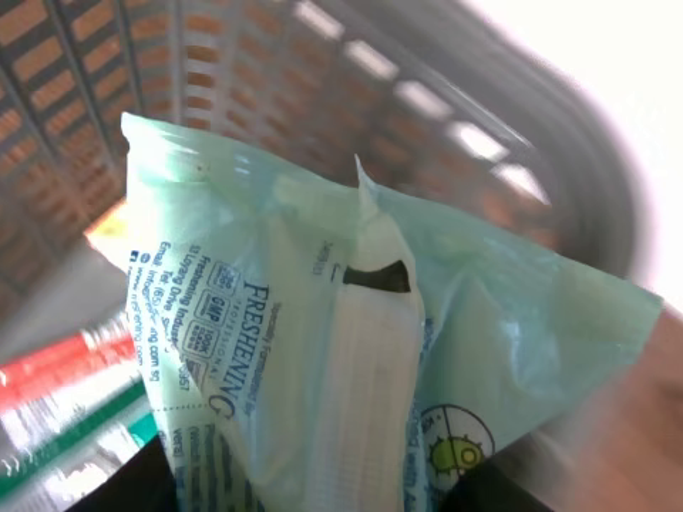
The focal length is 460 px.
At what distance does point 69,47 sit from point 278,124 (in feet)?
0.455

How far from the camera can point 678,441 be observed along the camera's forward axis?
1.724 feet

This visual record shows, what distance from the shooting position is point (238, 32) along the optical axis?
281mm

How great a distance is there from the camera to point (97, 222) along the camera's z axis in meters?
0.356

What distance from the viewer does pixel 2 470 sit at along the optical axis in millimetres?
294

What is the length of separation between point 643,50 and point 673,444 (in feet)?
1.341

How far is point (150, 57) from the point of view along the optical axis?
28.4cm

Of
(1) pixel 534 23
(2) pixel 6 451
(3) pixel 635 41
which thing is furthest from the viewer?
(1) pixel 534 23

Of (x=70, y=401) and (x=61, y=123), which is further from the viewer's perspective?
(x=70, y=401)

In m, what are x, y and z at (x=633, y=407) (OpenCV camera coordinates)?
(0.316, 0.165, 0.523)

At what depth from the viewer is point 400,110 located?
261 millimetres

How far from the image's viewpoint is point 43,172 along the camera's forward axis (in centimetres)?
27.0

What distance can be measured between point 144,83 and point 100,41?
0.176ft

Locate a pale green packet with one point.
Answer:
[330,327]

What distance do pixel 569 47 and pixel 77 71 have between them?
391 mm

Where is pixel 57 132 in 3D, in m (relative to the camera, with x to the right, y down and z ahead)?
(-0.168, -0.073, 0.260)

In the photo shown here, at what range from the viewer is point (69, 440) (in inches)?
12.32
